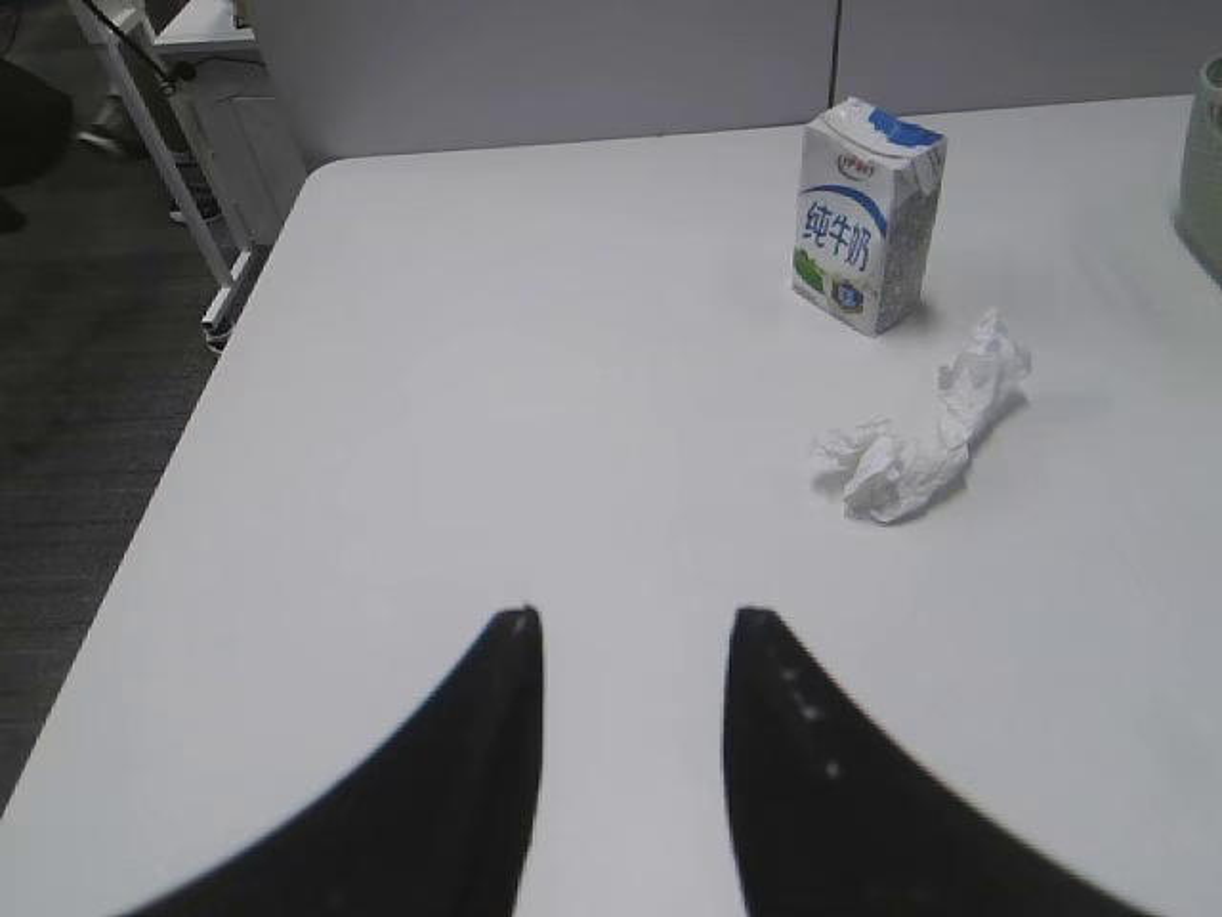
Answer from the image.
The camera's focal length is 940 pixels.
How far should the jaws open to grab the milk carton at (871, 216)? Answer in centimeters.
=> Something like 7 centimeters.
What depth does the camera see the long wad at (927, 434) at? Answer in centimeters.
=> About 46 centimeters from the camera.
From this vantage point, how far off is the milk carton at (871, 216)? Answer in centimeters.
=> Maybe 47 centimeters.
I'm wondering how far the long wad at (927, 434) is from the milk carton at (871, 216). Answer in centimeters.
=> I get 11 centimeters.
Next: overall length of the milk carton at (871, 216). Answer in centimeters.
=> I'd say 11 centimeters.
